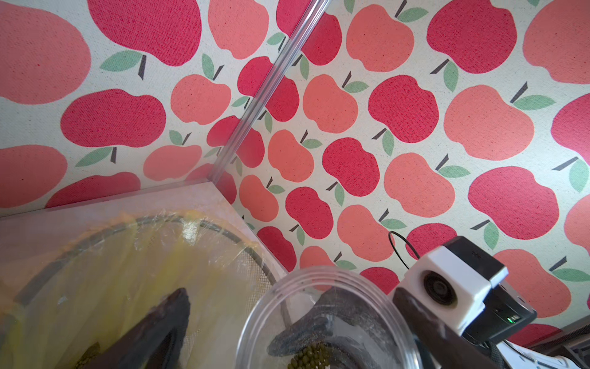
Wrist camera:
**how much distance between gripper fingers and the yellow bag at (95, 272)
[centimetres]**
about 19.1 cm

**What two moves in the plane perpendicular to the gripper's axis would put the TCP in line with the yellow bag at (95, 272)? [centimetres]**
left: 17.0 cm, down: 5.9 cm

